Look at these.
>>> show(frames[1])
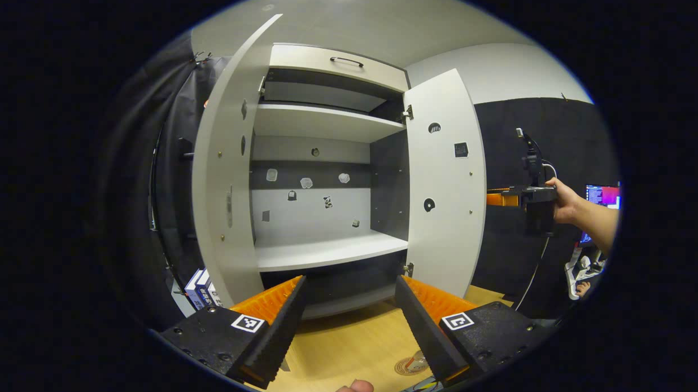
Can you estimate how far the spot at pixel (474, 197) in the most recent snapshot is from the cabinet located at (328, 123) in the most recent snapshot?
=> I'd say 0.477 meters.
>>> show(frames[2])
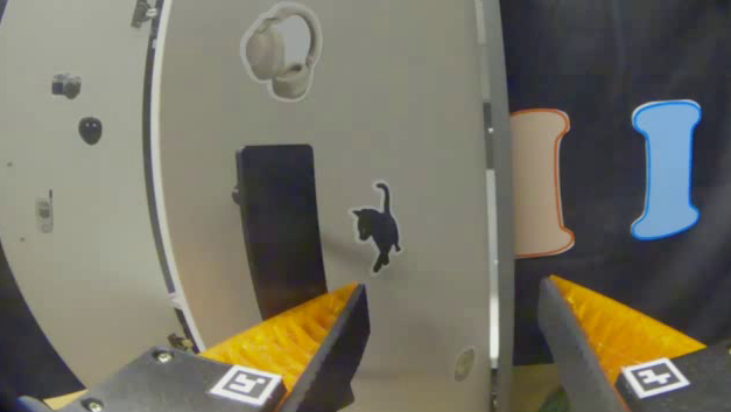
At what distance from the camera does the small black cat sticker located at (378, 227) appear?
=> The depth is 0.211 meters.
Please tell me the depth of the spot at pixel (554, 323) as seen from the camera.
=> 0.119 meters, roughly.
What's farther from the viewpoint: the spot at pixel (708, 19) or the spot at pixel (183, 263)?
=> The spot at pixel (708, 19).
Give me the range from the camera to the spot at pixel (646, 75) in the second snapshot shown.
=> Somewhere near 0.505 meters.
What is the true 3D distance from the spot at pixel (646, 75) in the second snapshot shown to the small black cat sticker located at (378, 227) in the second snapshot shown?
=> Straight line: 0.645 meters.
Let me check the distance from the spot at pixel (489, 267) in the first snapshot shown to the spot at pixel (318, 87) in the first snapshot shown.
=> Roughly 1.519 meters in a straight line.
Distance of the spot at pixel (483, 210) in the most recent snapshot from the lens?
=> 0.304 meters from the camera.
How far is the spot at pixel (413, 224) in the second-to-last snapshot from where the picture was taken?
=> Maybe 0.524 meters.
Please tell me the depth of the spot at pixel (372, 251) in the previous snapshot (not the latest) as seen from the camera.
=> 0.498 meters or so.
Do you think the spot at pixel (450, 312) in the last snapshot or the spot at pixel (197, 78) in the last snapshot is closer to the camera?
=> The spot at pixel (197, 78) in the last snapshot is closer to the camera.
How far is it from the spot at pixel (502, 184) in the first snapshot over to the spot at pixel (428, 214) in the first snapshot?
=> That's roughly 1.001 meters.
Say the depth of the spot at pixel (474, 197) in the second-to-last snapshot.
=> Somewhere near 0.343 meters.
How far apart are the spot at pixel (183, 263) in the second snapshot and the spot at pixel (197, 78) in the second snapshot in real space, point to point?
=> Around 0.075 meters.
